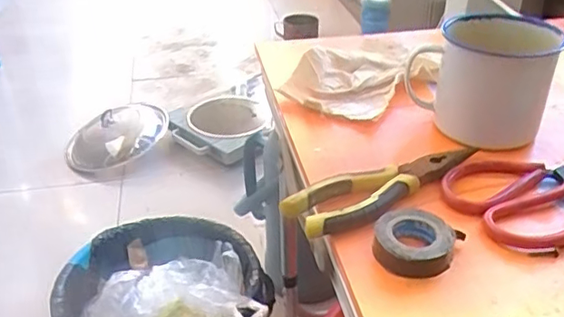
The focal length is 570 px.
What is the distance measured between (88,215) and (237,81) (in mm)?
557

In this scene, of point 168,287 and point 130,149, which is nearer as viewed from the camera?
point 168,287

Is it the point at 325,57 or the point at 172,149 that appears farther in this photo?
the point at 172,149

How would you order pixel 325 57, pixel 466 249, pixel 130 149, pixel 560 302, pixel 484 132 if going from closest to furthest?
pixel 560 302, pixel 466 249, pixel 484 132, pixel 325 57, pixel 130 149

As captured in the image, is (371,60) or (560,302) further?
(371,60)

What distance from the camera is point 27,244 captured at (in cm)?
127.5

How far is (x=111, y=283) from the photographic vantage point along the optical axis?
817mm

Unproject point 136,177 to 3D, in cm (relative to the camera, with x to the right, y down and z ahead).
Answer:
(-36.7, 4.7, 143.9)

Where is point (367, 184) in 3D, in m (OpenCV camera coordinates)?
(0.069, 0.021, 0.458)

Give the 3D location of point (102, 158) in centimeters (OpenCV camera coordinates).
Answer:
(-45.2, -0.1, 144.0)

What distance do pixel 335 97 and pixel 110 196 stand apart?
98.4cm

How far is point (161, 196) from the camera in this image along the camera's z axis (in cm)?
141.4

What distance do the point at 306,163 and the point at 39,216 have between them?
105.9 centimetres

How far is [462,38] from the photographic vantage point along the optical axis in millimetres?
478

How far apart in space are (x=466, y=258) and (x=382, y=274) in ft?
0.207

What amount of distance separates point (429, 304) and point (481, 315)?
0.032 metres

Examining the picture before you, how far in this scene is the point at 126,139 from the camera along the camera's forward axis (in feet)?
4.855

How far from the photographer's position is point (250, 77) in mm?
1641

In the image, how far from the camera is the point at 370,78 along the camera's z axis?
23.22 inches

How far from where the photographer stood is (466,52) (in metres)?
0.483

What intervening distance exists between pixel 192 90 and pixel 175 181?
0.392 metres

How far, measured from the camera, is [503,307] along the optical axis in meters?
0.362

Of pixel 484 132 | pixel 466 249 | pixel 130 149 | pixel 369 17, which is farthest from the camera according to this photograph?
pixel 130 149
